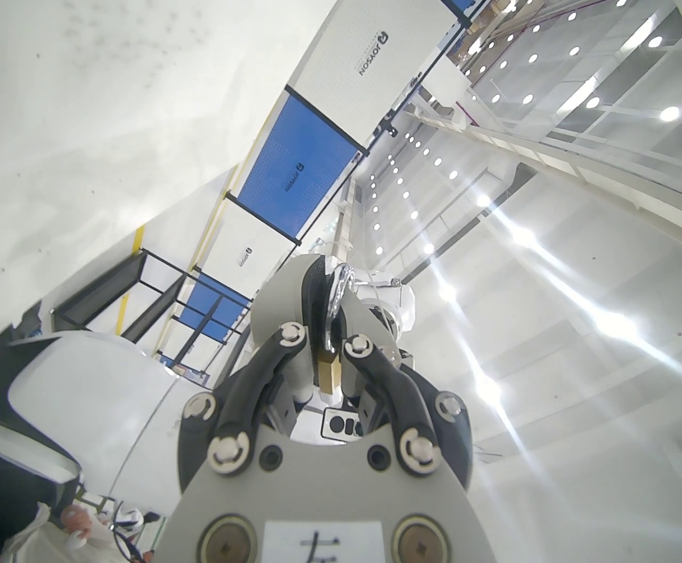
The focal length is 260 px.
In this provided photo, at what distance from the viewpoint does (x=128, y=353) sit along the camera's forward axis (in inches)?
18.82

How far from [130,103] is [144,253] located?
255.8cm

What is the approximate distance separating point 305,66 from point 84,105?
3.321 m

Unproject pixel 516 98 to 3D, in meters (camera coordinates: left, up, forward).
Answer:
(-5.204, 5.216, 6.760)

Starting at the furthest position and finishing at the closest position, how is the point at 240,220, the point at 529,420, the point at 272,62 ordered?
the point at 529,420 → the point at 240,220 → the point at 272,62

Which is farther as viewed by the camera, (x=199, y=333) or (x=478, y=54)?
(x=478, y=54)

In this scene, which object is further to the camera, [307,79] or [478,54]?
[478,54]

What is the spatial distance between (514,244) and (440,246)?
6.511ft

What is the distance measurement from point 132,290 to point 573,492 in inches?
354.69

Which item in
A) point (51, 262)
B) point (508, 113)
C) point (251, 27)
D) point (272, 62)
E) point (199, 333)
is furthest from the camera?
point (508, 113)

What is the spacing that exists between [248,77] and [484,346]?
296.53 inches

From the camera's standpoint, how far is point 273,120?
3.033 meters

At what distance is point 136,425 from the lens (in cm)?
40.0

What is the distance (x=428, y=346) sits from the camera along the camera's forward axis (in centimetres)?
749.8

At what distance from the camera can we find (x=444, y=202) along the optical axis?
8.124 meters

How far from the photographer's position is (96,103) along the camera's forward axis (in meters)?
0.165

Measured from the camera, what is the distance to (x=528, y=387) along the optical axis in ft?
19.205

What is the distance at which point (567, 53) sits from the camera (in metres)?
5.569

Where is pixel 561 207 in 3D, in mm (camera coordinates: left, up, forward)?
(-5477, 1820, 5784)

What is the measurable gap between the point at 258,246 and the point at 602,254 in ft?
23.161

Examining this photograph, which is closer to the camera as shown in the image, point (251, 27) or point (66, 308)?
point (251, 27)

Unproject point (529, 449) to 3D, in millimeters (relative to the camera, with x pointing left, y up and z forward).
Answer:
(-4729, -3986, 5741)

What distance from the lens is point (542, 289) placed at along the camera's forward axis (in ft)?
19.081
